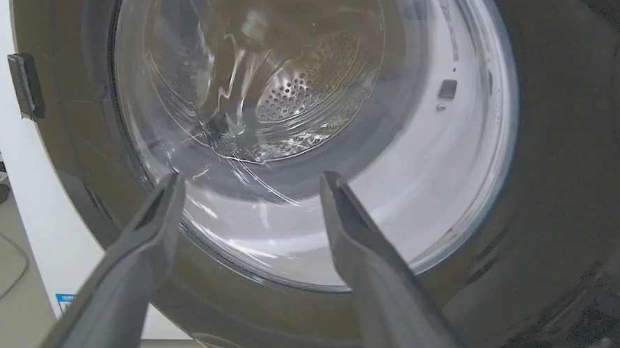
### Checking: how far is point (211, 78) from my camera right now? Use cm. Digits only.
35.5

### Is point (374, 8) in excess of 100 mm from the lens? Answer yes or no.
Yes.

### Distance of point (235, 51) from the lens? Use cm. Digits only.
34.4

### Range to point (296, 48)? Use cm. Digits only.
35.6

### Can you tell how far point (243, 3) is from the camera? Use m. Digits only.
0.315

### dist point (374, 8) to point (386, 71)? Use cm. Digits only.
7.4

